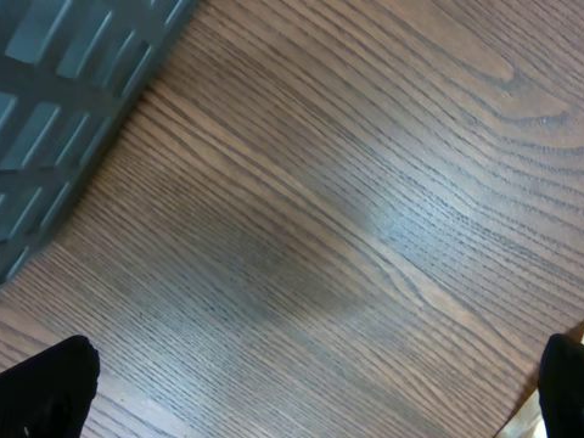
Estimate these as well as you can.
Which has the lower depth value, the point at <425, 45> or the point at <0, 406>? the point at <0, 406>
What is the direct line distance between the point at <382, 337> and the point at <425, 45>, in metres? approx. 0.17 meters
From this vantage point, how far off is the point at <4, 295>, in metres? approx. 0.24 meters
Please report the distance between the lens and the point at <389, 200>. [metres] approx. 0.22 meters
